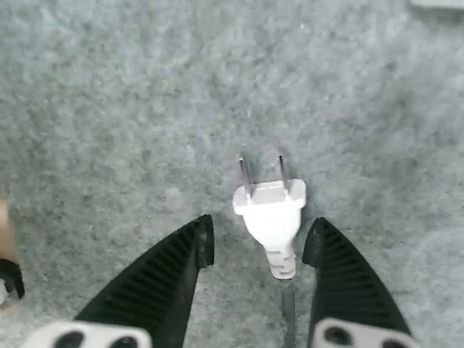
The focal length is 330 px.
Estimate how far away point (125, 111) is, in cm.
11.2
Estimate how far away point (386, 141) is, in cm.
11.7
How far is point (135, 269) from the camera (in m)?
0.097
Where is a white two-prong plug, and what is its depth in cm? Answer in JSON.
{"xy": [270, 206], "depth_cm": 11.9}
